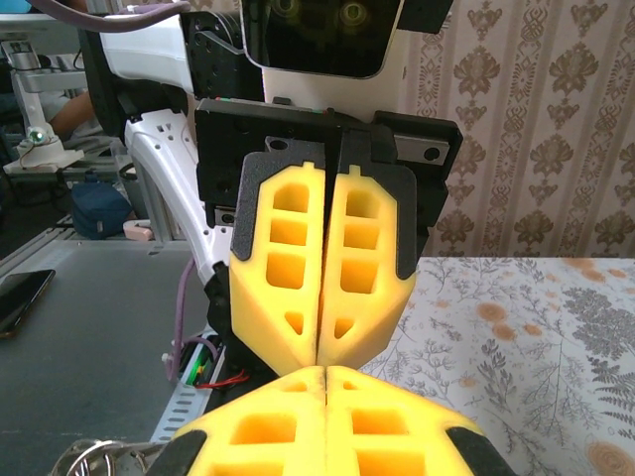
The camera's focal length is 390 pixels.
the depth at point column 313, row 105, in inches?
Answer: Roughly 6.1 in.
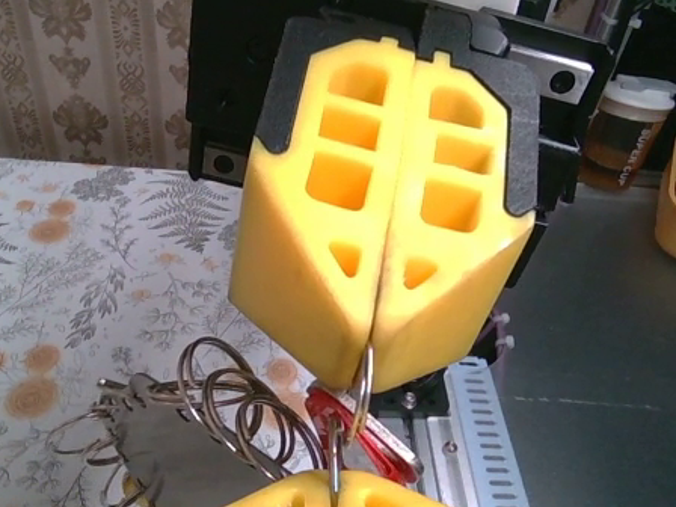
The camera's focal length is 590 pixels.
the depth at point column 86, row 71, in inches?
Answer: Roughly 27.9 in.
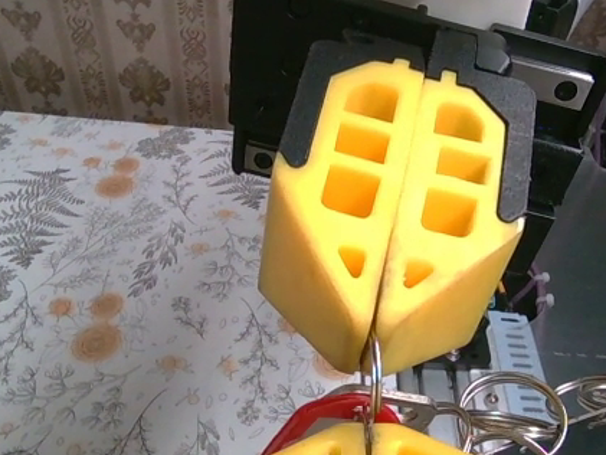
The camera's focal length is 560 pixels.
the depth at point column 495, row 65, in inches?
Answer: Roughly 5.0 in.
